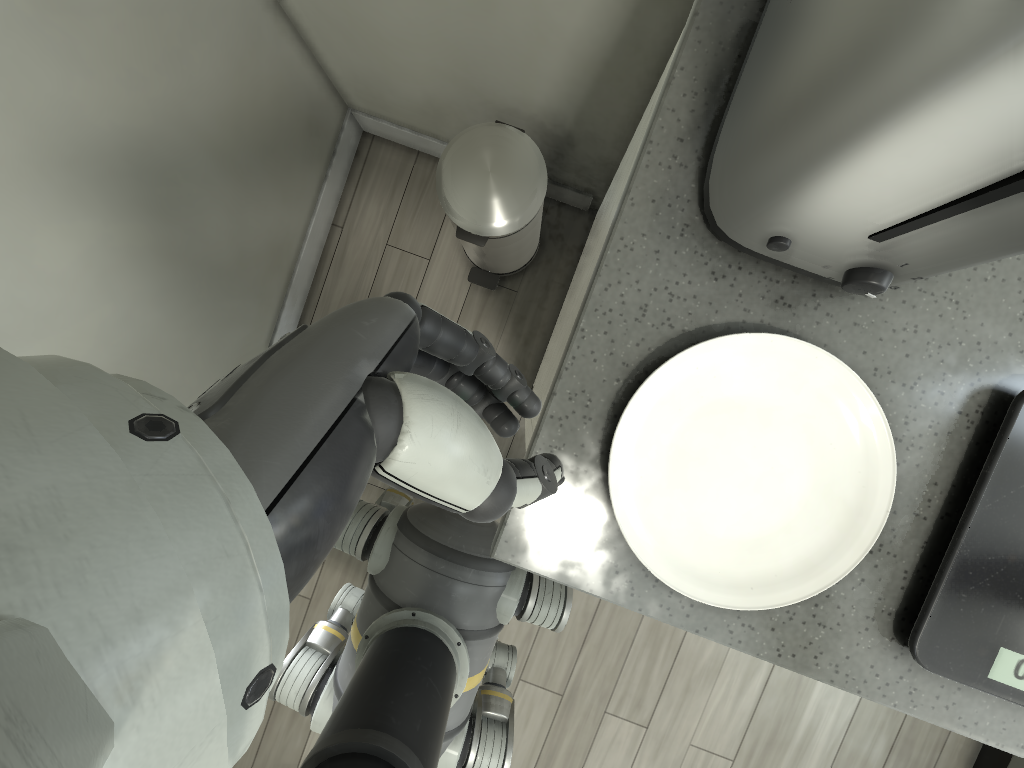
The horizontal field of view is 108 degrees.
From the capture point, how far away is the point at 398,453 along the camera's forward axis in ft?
0.25

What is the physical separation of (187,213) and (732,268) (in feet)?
3.25

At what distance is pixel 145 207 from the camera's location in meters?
0.68

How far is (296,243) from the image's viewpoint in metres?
1.09

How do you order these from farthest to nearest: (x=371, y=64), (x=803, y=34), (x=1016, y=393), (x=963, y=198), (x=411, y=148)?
(x=411, y=148)
(x=371, y=64)
(x=1016, y=393)
(x=803, y=34)
(x=963, y=198)

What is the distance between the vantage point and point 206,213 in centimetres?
79.7

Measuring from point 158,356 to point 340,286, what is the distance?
0.52m

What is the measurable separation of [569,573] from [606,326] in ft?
0.64

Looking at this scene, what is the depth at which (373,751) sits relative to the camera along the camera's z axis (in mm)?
426

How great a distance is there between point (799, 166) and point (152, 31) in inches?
37.67

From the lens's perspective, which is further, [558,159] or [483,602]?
[558,159]

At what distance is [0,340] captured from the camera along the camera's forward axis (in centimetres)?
56.0

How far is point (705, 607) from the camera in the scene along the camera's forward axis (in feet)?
0.94

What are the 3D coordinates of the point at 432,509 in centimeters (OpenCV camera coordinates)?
(-15.3, 24.2, 71.6)

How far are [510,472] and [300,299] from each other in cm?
130.3

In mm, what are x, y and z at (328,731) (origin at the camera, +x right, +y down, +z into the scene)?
(-226, 427, 457)

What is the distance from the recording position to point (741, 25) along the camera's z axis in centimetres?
27.1

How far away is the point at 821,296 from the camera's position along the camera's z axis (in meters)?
0.28

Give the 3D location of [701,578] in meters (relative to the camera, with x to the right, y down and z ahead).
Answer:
(0.139, 0.143, 0.273)

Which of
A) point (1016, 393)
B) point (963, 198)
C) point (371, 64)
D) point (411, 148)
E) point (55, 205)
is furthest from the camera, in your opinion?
point (411, 148)

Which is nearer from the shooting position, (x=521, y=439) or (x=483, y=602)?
(x=483, y=602)

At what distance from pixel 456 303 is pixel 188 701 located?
3.969ft

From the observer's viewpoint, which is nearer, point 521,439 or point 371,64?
point 371,64
